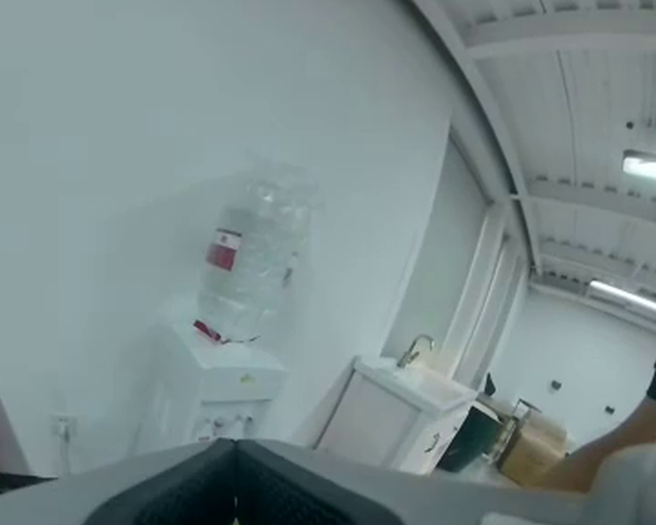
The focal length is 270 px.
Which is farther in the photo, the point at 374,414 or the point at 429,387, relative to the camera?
the point at 429,387

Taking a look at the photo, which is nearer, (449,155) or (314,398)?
(314,398)

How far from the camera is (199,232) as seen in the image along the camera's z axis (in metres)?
0.80

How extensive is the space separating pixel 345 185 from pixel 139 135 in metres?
0.82

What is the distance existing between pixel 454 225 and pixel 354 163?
162.8cm

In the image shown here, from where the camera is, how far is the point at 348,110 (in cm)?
117.8

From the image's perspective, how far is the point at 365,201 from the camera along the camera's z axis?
4.337ft

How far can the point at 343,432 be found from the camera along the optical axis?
139.3 cm

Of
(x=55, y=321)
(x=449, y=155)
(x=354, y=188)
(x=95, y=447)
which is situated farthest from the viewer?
(x=449, y=155)

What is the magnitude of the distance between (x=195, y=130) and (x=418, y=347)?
1.77 metres

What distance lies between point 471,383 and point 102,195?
4.51 meters

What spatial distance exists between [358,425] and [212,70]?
5.521 feet

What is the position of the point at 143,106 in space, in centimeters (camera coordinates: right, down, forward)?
(-48.1, -47.1, 62.6)

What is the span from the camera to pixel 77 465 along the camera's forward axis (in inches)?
21.45

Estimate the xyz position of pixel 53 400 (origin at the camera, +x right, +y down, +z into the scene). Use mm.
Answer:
(-828, 418, 501)

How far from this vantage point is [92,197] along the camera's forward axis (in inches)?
22.15

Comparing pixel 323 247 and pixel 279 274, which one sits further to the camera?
pixel 323 247

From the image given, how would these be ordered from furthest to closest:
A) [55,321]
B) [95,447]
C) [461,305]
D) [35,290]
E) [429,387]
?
[461,305] > [429,387] > [95,447] > [55,321] > [35,290]

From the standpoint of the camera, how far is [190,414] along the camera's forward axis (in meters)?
0.55

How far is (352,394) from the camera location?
4.740 ft

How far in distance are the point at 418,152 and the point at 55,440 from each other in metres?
2.17

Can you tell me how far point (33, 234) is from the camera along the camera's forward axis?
1.498ft

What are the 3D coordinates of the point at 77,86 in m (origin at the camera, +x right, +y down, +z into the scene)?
(-0.610, -0.520, 0.489)
